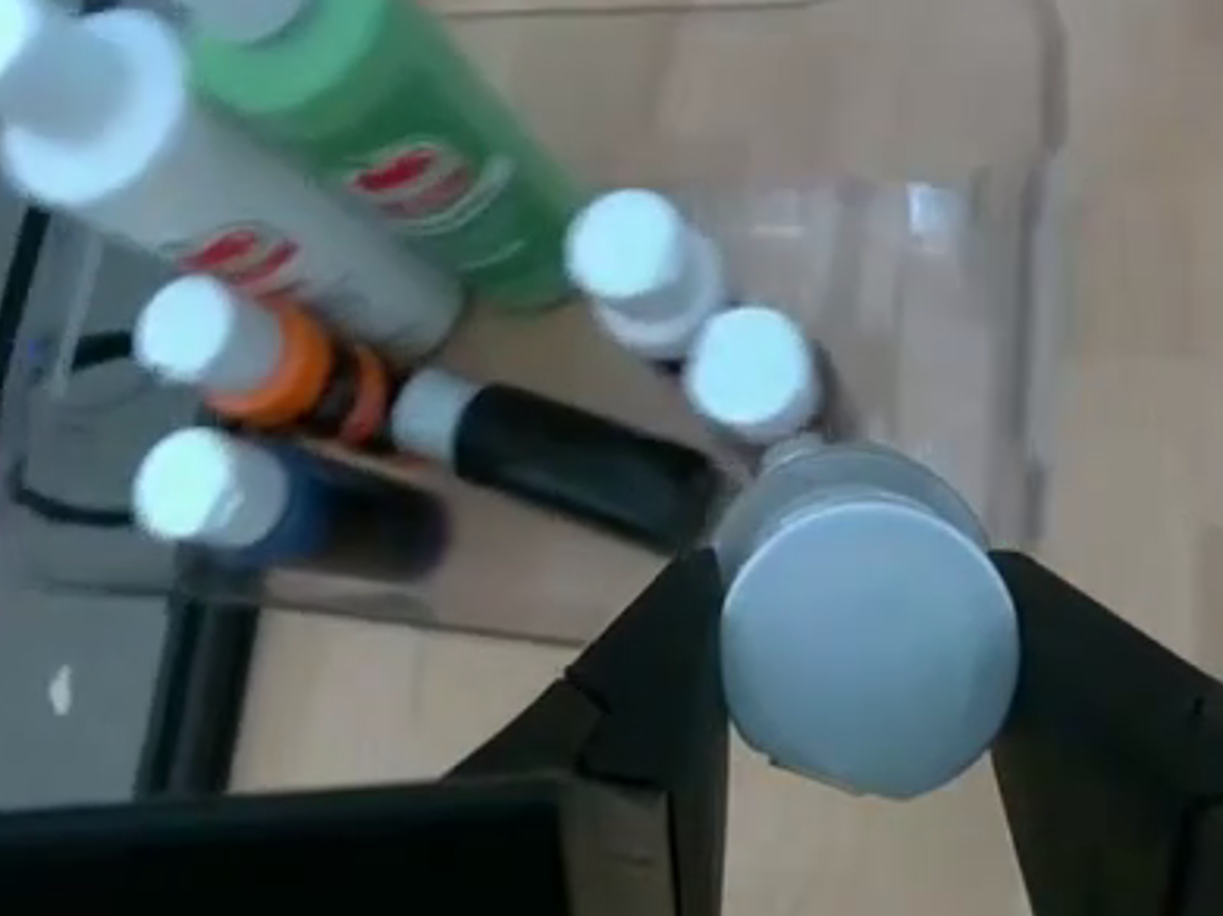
Operator: which one is more distant the tall white bottle seen at x=164, y=152 or the white cap seen at x=870, y=619
Answer in a sentence.
Robot: Between the tall white bottle seen at x=164, y=152 and the white cap seen at x=870, y=619, the one lying at greater depth is the tall white bottle.
Operator: Quick check: the white cap seen at x=870, y=619 wider than 1 cm? Reply YES or NO.
Robot: YES
Operator: Depth of the tall green bottle seen at x=396, y=136 from the viewer? Answer in a sentence.
Robot: The tall green bottle seen at x=396, y=136 lies at roughly 22.5 cm from the camera.
